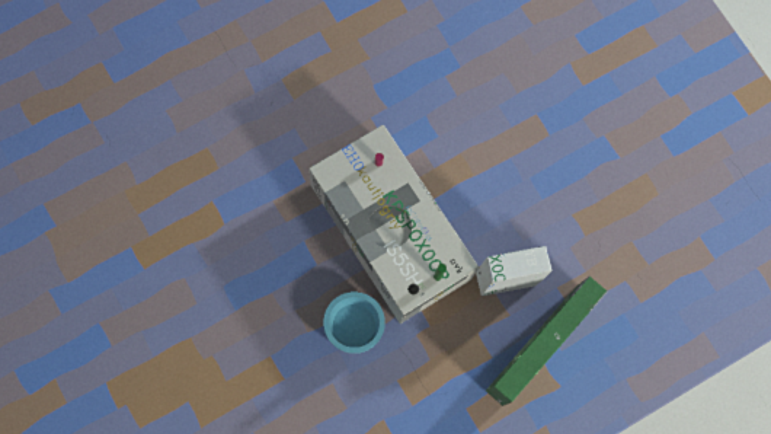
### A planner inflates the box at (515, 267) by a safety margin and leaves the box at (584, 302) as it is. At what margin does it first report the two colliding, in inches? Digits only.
1

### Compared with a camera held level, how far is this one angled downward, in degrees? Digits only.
74

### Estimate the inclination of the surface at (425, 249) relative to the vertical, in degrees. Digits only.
90

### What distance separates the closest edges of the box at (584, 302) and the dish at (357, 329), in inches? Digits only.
4

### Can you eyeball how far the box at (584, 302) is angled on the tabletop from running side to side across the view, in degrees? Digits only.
48

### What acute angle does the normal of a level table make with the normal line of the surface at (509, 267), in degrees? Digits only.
0

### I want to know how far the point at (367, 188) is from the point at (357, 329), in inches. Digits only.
5

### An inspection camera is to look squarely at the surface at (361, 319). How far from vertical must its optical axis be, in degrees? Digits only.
0

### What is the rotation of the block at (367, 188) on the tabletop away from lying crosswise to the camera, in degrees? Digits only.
57

